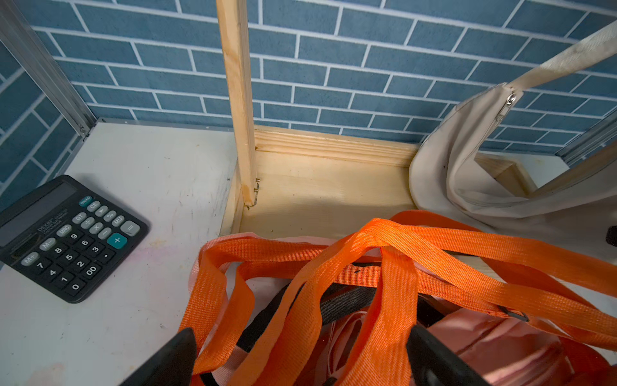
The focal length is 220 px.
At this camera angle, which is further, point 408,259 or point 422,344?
point 408,259

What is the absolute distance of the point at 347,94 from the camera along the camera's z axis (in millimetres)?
437

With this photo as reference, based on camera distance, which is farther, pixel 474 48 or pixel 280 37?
pixel 474 48

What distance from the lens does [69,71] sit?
396 mm

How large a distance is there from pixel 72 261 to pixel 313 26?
459 millimetres

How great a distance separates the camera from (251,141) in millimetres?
287

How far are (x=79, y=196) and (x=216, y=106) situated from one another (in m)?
0.27

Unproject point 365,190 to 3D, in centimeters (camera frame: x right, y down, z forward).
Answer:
(12.2, -2.7, 41.1)

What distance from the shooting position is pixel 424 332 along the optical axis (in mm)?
89

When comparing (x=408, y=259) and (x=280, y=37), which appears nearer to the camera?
(x=408, y=259)

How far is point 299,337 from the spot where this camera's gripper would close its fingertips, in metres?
0.06

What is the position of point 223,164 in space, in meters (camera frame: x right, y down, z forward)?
(-0.149, -0.074, 0.412)

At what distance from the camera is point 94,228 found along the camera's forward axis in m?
0.30

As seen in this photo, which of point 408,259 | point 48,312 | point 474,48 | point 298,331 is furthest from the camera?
point 474,48

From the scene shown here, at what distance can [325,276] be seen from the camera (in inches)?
7.19

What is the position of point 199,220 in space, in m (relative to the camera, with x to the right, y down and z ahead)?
(-0.164, 0.021, 0.345)

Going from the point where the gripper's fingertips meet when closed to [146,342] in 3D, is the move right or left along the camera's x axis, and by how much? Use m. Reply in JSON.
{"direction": "left", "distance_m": 0.183}

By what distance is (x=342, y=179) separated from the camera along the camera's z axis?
0.42m

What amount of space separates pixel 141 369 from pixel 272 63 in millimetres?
417

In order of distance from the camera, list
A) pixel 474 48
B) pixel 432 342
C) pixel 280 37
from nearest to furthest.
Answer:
pixel 432 342 → pixel 280 37 → pixel 474 48

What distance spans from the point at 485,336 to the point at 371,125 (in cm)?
41.5

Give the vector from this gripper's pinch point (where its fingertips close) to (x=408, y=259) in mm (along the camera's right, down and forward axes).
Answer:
(110, 1, 127)

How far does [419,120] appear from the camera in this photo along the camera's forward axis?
499mm

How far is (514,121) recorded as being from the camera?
1.647ft

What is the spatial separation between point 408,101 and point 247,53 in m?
0.38

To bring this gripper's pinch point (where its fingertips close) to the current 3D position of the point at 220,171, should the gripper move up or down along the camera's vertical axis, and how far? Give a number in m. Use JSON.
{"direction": "up", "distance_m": 0.110}

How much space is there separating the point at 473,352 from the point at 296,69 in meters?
0.44
